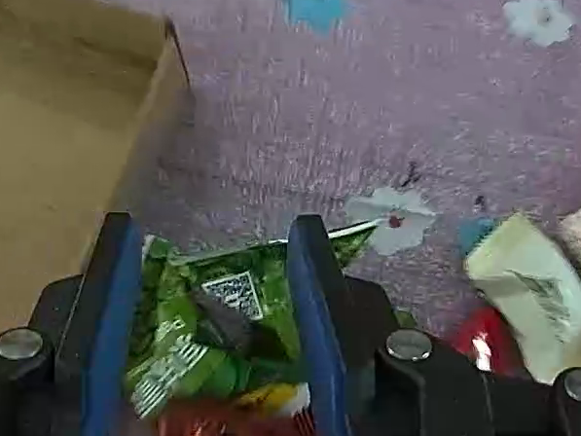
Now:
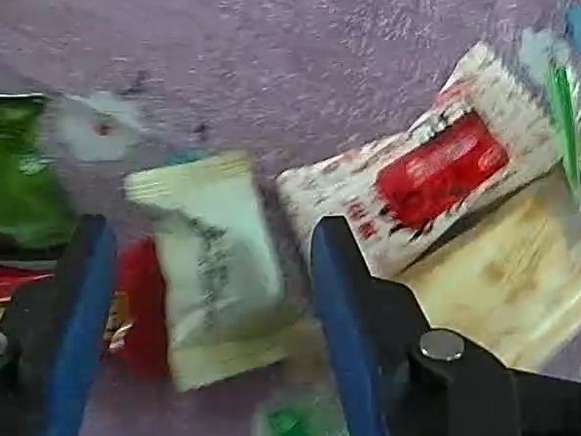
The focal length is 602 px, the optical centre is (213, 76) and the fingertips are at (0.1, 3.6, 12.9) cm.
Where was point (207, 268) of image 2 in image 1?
[550, 313]
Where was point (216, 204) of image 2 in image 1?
[533, 260]
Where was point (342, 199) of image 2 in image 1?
out of view
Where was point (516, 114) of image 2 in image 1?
out of view
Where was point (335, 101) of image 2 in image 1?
[570, 150]
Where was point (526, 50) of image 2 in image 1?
out of view
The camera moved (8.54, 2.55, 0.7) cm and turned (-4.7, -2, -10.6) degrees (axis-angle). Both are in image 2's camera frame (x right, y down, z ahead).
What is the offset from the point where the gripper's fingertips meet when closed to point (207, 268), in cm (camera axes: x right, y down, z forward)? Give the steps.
In image 1: (550, 313)
Lens distortion: too large to triangulate
Depth ≈ 13.1 cm
Right of the camera = (x − centre x) × depth ÷ focal length = (207 − 213) × 13.1 ÷ 602 = -0.1 cm
Down from the camera = (y − centre y) × depth ÷ focal length = (268 − 76) × 13.1 ÷ 602 = 4.2 cm
Offset = (right, down, depth) − fingertips = (-0.1, 4.2, 13.1) − (0.1, 3.6, 12.9) = (-0.2, 0.6, 0.2) cm
Between the fingers? yes
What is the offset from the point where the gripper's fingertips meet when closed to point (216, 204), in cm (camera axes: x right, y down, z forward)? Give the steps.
In image 1: (533, 260)
Lens distortion: too large to triangulate
Depth ≈ 14.0 cm
Right of the camera = (x − centre x) × depth ÷ focal length = (216 − 213) × 14.0 ÷ 602 = 0.1 cm
Down from the camera = (y − centre y) × depth ÷ focal length = (204 − 76) × 14.0 ÷ 602 = 3.0 cm
Offset = (right, down, depth) − fingertips = (0.1, 3.0, 14.0) − (0.1, 3.6, 12.9) = (0.0, -0.6, 1.1) cm
Between the fingers? maybe
